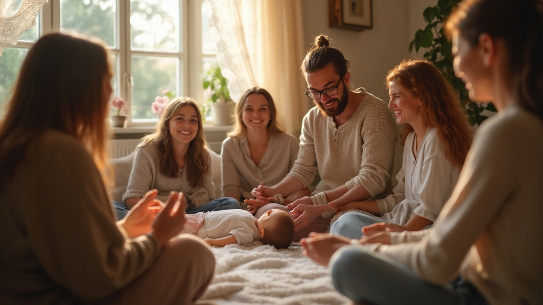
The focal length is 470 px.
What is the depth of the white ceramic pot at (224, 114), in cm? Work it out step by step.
Opposite edges: (223, 102), (223, 125)
Physical size ≈ 18.0 cm
Apparent size = 125 − 102 = 23 px
Depth = focal length × physical size ÷ apparent size = 470 × 18.0 ÷ 23 = 367.8 cm
